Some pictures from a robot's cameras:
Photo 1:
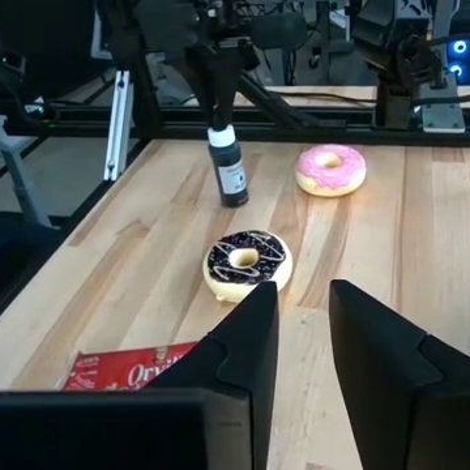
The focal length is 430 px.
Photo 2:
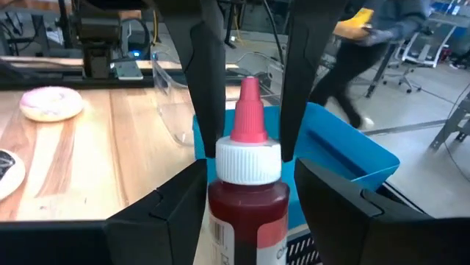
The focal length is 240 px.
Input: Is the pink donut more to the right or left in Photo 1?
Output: right
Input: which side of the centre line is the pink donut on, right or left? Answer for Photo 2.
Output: left
